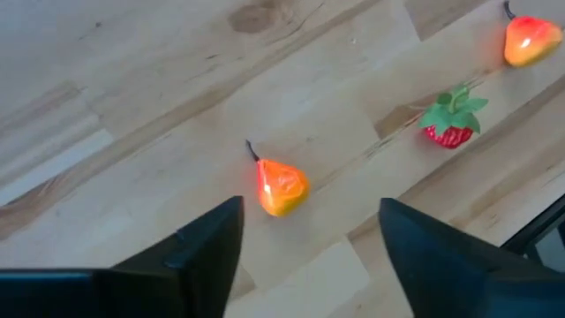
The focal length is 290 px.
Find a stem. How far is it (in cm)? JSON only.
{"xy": [252, 153], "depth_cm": 18.6}
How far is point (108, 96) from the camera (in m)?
0.161
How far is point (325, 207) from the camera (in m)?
0.203
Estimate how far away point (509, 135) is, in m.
0.242
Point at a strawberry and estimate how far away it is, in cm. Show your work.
Pixel: (450, 124)
Edge pixels: (437, 143), (468, 98)
Span in the image = √((468 − 437)² + (143 − 98)²) = 55 px
Physical span ≈ 3.5 cm
Distance = focal length × physical span ÷ span in the image = 290 × 3.5 ÷ 55 = 18.5 cm
